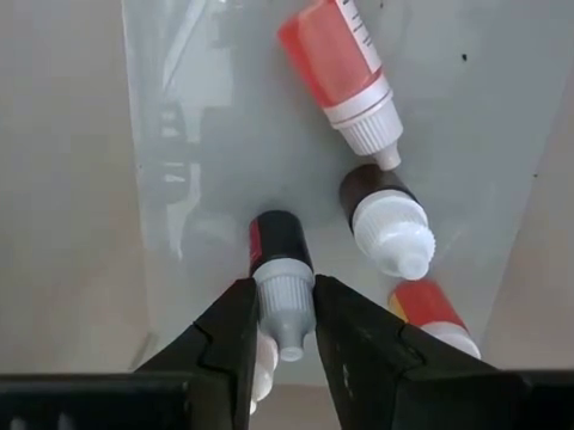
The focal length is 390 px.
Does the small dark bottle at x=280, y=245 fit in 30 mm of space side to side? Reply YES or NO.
YES
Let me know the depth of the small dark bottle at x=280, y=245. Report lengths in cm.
The small dark bottle at x=280, y=245 has a depth from the camera of 10.6 cm.
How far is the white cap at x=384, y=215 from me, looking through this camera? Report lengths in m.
From the lens, the white cap at x=384, y=215 is about 0.089 m away.
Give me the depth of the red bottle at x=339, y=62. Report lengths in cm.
The red bottle at x=339, y=62 sits 8.9 cm from the camera.
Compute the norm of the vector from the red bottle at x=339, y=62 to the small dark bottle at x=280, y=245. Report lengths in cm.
Straight-line distance, the red bottle at x=339, y=62 to the small dark bottle at x=280, y=245: 4.8 cm.
